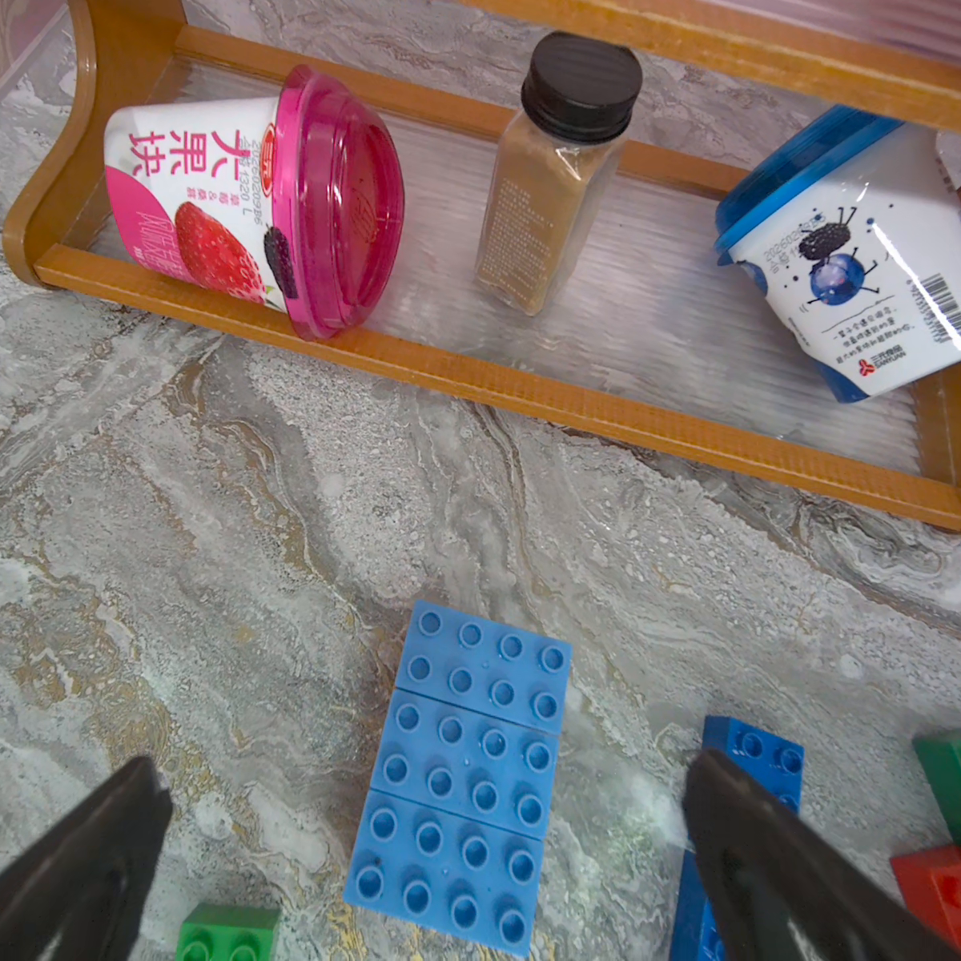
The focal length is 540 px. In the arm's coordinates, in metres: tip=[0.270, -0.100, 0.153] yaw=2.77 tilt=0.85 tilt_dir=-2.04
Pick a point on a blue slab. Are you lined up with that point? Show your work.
Blue slab: at (441, 872)
Spot straight below the gripper: (397, 738)
Gap right in the picture ≈ 0.016 m
Gap up in the picture ≈ -0.039 m
Picture right, in the arm's axes = (cos(yaw), sin(yaw)) = (cos(2.77), sin(2.77)) = (-0.932, 0.363)
Picture up, in the arm's axes = (-sin(yaw), cos(yaw)) = (-0.363, -0.932)
Move = gap right × picture right + gap up × picture up = 0.016 × (-0.932, 0.363) + (-0.039) × (-0.363, -0.932) = (-0.001, 0.042) m
Goal = tip + move = (0.270, -0.100) + (-0.001, 0.042) = (0.269, -0.058) m
Distance to move = √((-0.001)² + 0.042²) = 0.042 m
Lined up (within 0.02 m)? 0.042 ≥ 0.02, so no
